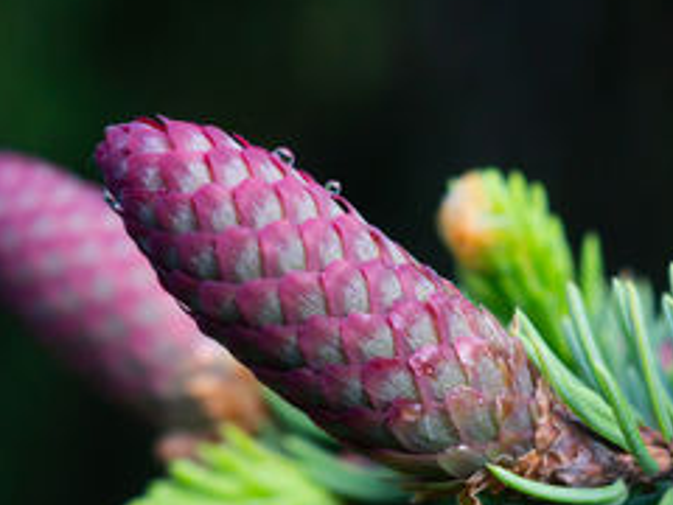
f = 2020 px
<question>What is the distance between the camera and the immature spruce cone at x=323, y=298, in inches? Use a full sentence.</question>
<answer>The depth of the immature spruce cone at x=323, y=298 is 6.8 in.</answer>
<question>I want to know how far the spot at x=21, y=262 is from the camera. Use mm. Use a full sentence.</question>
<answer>The camera is separated from the spot at x=21, y=262 by 232 mm.</answer>
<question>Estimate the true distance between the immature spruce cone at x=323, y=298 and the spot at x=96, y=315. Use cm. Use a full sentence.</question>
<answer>The 3D distance between the immature spruce cone at x=323, y=298 and the spot at x=96, y=315 comes to 6.9 cm.</answer>
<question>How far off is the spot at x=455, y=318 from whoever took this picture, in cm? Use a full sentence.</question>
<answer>The spot at x=455, y=318 lies at roughly 17.8 cm from the camera.</answer>
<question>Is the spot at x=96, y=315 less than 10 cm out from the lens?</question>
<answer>No</answer>
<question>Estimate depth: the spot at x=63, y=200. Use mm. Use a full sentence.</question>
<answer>Seen from the camera, the spot at x=63, y=200 lies at a depth of 233 mm.</answer>
